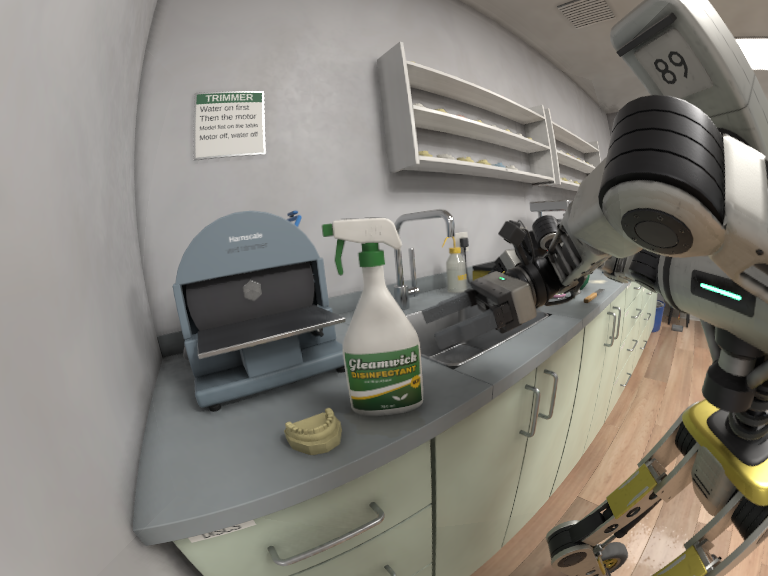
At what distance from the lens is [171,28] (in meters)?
0.53

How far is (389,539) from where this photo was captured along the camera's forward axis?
0.40 m

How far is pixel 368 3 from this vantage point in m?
0.88

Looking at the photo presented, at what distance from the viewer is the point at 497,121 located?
1355mm

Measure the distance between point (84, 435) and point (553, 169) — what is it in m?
1.94

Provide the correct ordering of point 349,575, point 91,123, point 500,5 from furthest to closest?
point 500,5 → point 349,575 → point 91,123

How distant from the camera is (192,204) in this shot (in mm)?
692

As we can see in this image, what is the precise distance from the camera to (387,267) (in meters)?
1.06

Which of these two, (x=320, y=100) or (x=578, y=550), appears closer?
(x=578, y=550)

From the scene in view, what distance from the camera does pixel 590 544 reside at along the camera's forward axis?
0.40 m

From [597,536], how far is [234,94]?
145.4 cm

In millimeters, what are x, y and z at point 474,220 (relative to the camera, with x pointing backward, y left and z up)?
(-1300, -401, 299)

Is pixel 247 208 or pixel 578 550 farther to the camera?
pixel 247 208

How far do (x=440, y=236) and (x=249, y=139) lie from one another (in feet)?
2.57

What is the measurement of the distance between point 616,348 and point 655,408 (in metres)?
0.83

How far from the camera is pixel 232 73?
681 mm

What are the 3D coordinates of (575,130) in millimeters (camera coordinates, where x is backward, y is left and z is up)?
(-1983, -1599, 1315)

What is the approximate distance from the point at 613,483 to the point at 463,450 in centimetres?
116.2

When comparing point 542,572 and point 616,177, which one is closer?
point 616,177

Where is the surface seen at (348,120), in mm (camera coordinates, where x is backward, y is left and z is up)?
(-916, 118, 559)

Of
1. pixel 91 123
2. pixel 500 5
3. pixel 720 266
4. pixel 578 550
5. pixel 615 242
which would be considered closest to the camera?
pixel 720 266

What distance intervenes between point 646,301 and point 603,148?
6.256ft

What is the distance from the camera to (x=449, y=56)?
1.14 metres
